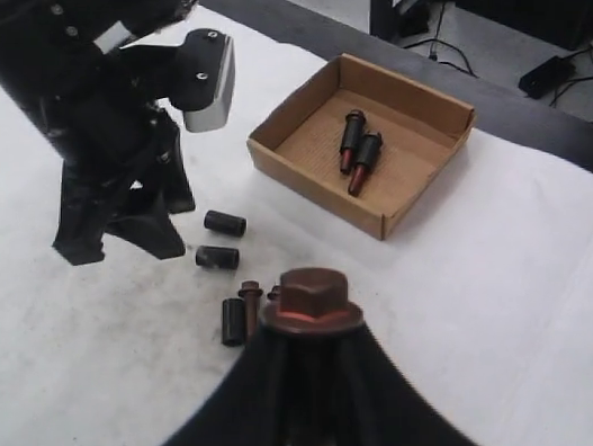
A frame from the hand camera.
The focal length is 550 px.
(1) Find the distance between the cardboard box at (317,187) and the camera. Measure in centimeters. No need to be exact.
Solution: Approx. 48 cm.
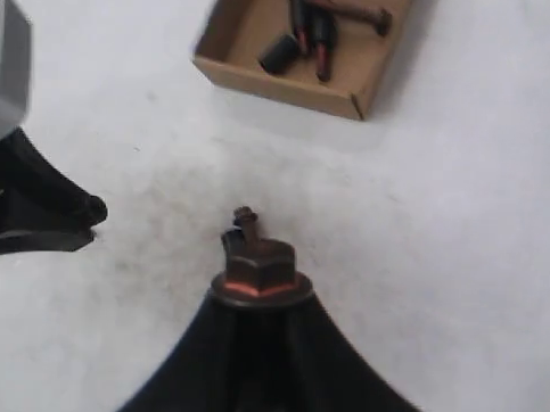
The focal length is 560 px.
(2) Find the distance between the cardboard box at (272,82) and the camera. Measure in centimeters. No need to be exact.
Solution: Approx. 44 cm.
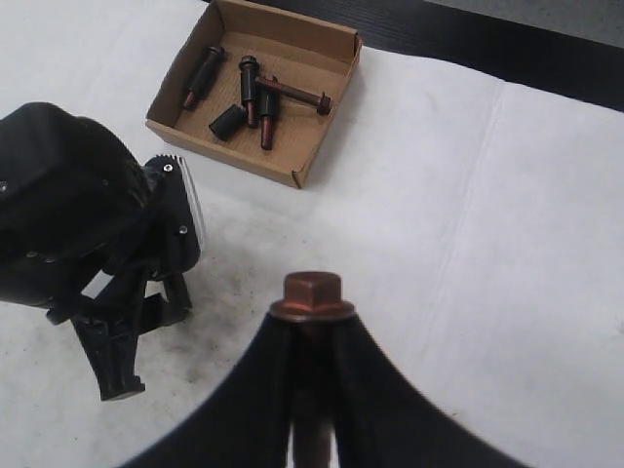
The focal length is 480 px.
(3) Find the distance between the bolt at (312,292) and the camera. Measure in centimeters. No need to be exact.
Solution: Approx. 11 cm.
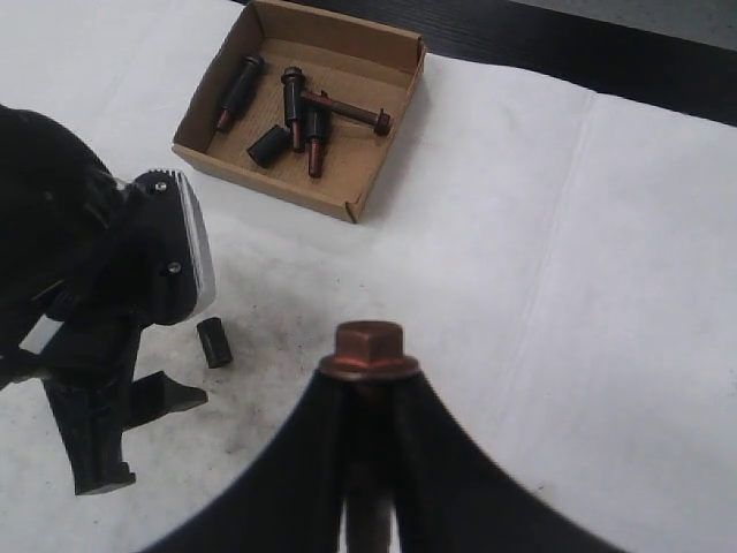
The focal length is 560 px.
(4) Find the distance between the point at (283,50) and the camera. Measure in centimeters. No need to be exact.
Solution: Approx. 51 cm.
